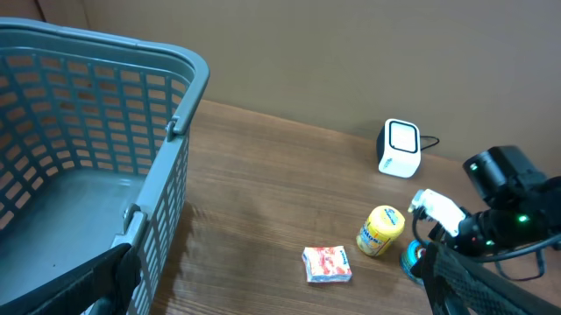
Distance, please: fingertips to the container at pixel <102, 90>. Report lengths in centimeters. The fingertips are 42.4 cm from the container at pixel <102, 90>.
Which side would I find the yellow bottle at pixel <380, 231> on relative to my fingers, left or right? My answer: right.
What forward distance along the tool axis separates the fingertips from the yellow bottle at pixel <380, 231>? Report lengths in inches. Close to 11.7 in.
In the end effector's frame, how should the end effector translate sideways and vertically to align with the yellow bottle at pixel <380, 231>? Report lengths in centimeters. The in-plane displacement from the gripper axis to the yellow bottle at pixel <380, 231> amounts to 16.5 cm right and 24.3 cm down.
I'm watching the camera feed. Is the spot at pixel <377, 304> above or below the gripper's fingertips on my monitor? The spot at pixel <377, 304> appears below the gripper's fingertips in the shot.
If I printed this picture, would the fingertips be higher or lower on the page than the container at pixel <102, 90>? The fingertips are lower in the picture.
